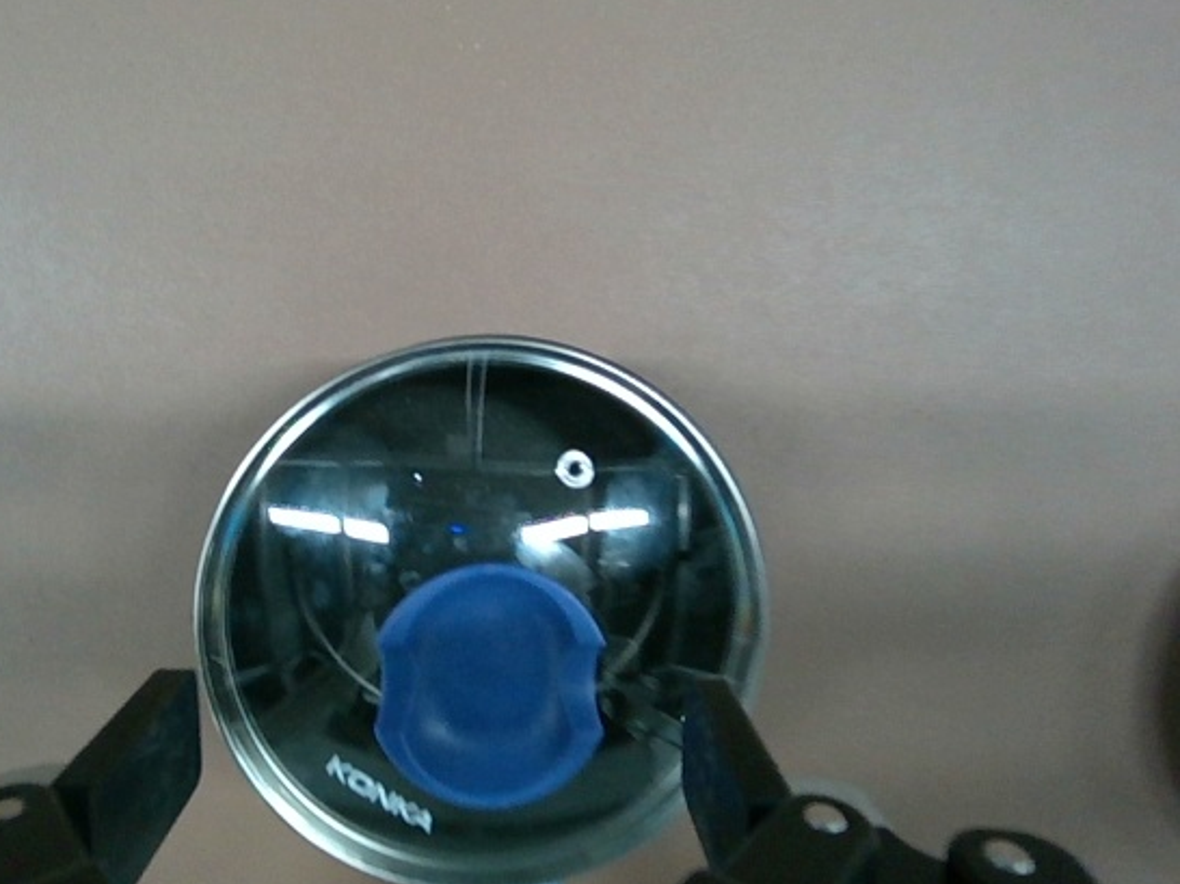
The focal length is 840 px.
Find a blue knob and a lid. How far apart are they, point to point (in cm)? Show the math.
Blue knob: at (491, 649), depth: about 20.5 cm
Lid: at (491, 692), depth: about 20.5 cm
Offset across the image: about 1.1 cm
Depth offset = 20.5 - 20.5 = 0.0 cm
Total distance = sqrt(offset across the image^2 + depth offset^2) = sqrt(1.1^2 + 0.0^2) = 1.1 cm
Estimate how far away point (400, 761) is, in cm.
20.1
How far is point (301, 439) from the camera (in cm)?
24.8
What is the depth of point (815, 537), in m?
0.337
